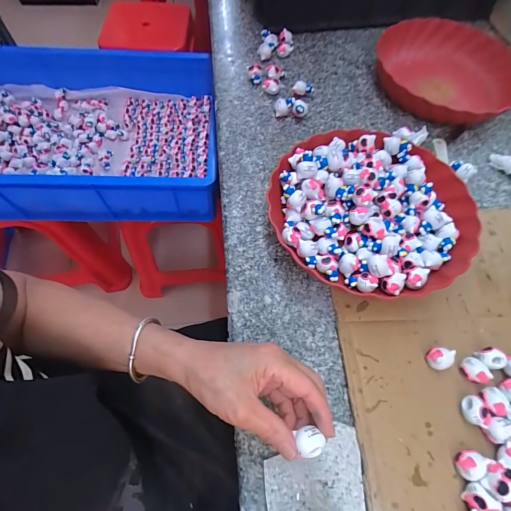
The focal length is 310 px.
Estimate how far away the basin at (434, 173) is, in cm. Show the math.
Edge pixels: (268, 214), (478, 214)
Physical size ≈ 26.3 cm
Size in pixels = 478 − 268 = 210 px
Distance from the camera = focal length × physical size / size in pixels = 310 × 26.3 / 210 = 38.8 cm
